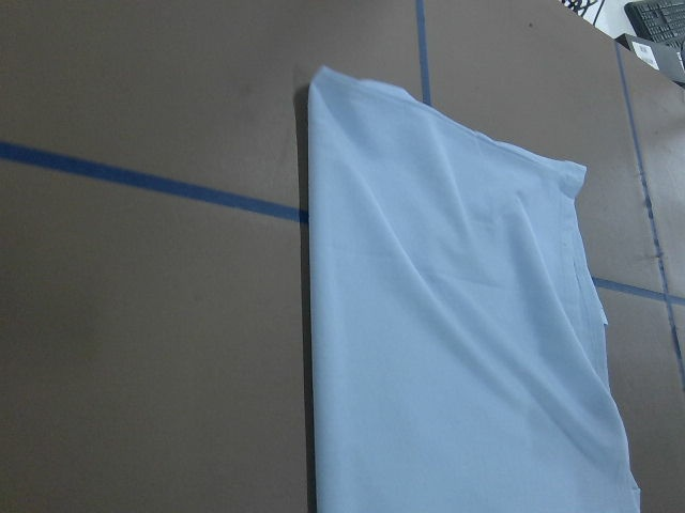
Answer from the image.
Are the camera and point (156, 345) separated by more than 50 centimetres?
Nope
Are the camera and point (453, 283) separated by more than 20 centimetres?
Yep
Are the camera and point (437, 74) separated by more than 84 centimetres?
Nope
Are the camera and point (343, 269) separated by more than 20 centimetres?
Yep
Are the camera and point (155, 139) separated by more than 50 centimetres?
Nope
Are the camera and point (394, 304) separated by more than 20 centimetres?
Yep
